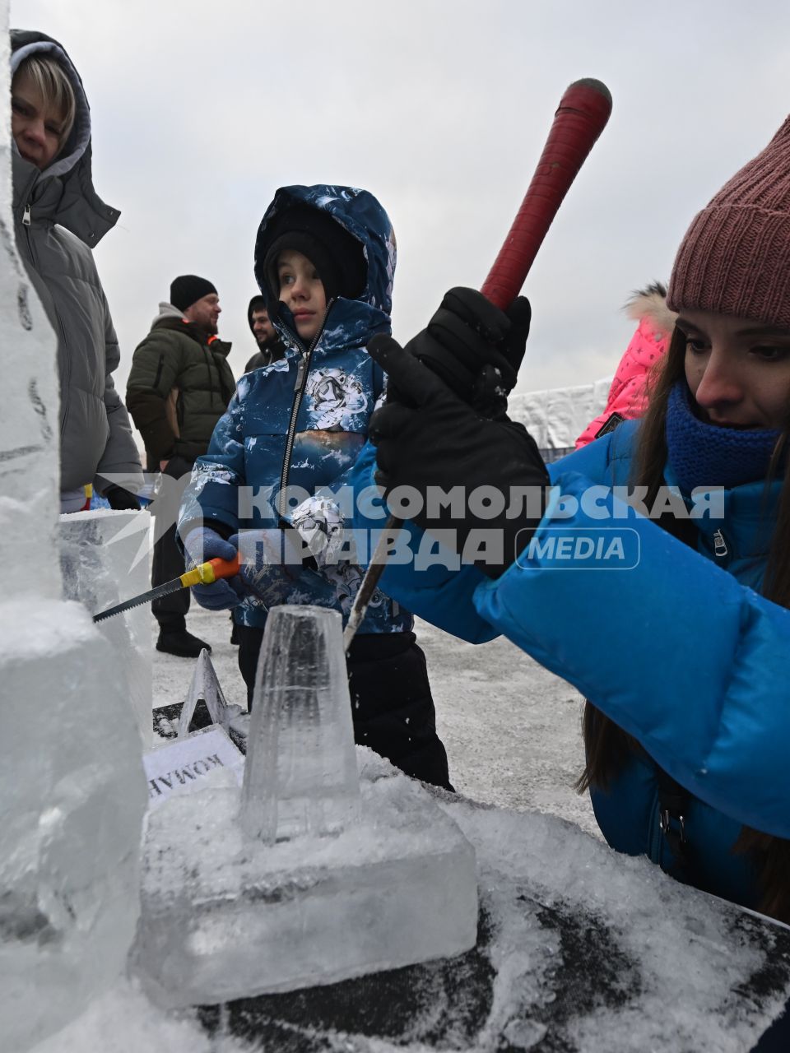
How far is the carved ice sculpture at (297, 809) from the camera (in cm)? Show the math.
Endpoints: (297, 605), (297, 991)
Actual size ≈ 32.5 cm
Apparent size = 991 - 605 = 386 px
Focal length ≈ 780 px
Distance = focal length · actual size / apparent size = 780 · 32.5 / 386 = 65.7 cm
